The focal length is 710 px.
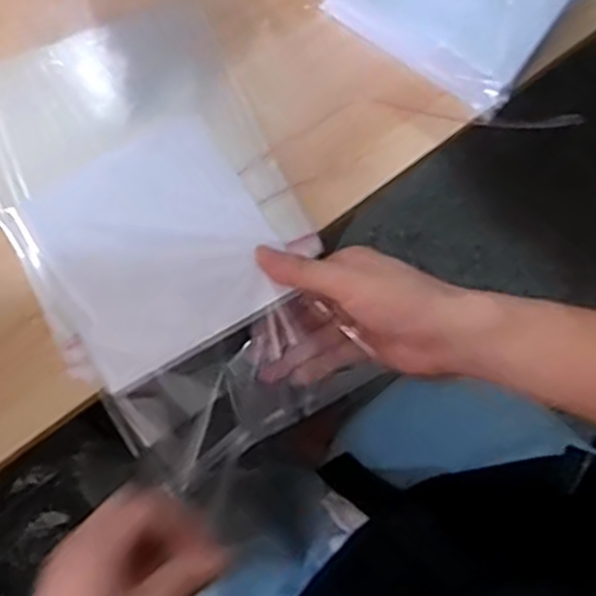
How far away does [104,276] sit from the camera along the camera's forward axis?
0.487 metres

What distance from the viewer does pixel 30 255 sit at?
18.75 inches

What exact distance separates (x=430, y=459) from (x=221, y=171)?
0.296m

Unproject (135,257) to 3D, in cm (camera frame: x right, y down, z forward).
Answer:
(-11.6, -2.9, 49.2)

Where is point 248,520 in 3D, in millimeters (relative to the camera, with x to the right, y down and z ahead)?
(-48, 194, 647)

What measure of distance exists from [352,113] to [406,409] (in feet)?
0.874

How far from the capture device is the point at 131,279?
1.597 ft

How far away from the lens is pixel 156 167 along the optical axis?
0.515 metres

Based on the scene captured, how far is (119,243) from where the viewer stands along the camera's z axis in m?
0.496

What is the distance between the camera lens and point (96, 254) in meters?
0.492

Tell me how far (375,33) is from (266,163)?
0.130 metres

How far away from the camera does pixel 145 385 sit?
46.7 centimetres

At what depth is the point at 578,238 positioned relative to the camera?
58.47 inches

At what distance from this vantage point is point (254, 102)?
53.7 centimetres

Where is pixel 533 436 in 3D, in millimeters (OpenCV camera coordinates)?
(172, 102, 592)

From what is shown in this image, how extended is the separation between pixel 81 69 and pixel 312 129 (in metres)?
0.186

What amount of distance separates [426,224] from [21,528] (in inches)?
36.73

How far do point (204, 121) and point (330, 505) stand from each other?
1.016 ft
